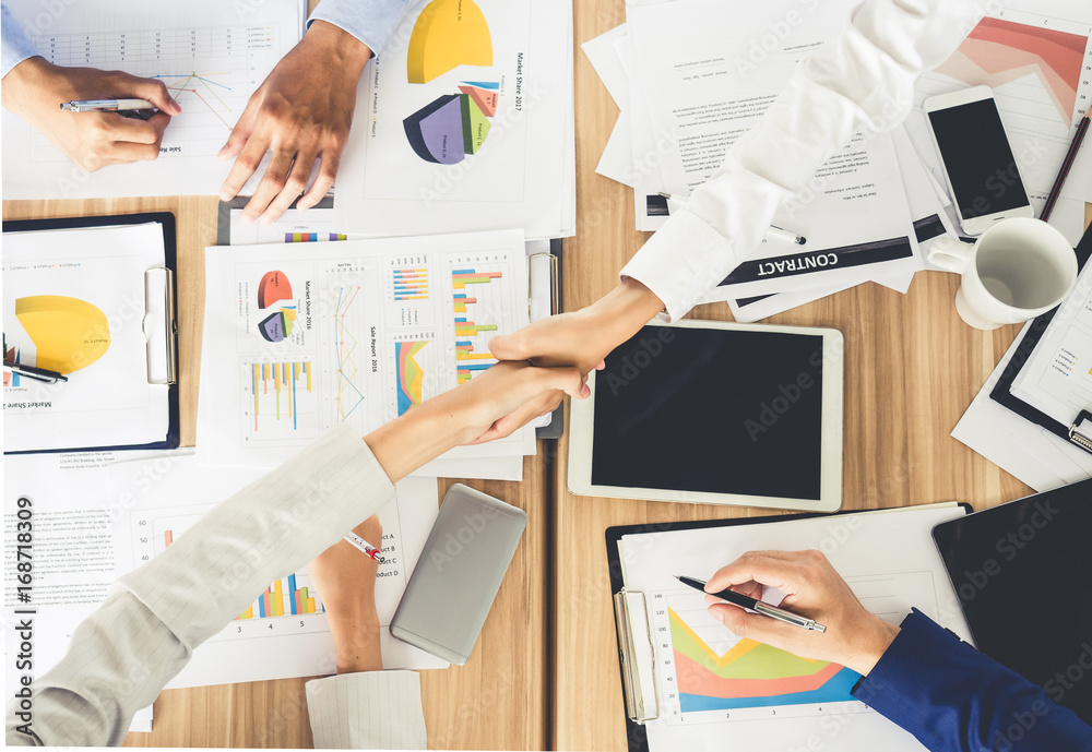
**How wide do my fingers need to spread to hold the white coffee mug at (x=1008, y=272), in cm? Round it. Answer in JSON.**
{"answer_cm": 9}

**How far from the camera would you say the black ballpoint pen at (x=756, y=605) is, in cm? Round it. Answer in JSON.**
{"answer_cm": 67}

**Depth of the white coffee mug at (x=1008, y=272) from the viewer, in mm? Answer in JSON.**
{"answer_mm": 711}

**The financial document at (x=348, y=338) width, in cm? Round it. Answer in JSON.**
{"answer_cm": 17}

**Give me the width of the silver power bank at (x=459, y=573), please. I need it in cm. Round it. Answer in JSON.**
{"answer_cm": 7}

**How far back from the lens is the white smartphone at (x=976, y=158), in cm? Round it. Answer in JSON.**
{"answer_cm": 74}

